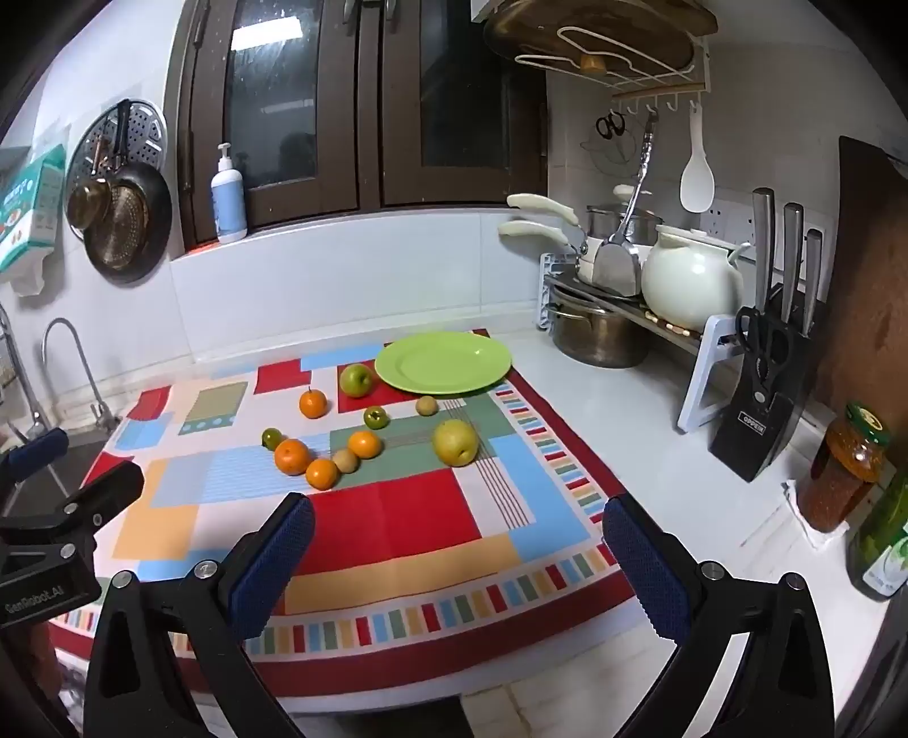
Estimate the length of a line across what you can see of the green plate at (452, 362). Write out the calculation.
Real size ≈ 21.9 cm
Edge pixels: (374, 363), (511, 363)
Size in the image = 511 − 374 = 137 px
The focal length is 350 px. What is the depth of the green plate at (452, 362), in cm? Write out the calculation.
Depth = focal length × real size / size in the image = 350 × 21.9 / 137 = 55.9 cm
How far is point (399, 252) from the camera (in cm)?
58.5
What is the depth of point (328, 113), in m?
0.46
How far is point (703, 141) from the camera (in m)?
0.37
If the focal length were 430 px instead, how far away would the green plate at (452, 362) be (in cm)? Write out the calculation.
Depth = focal length × real size / size in the image = 430 × 21.9 / 137 = 68.7 cm
